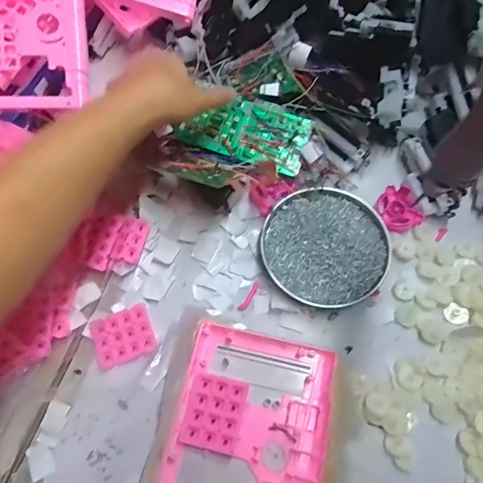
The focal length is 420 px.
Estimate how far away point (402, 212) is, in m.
0.47
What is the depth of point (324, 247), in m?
0.44
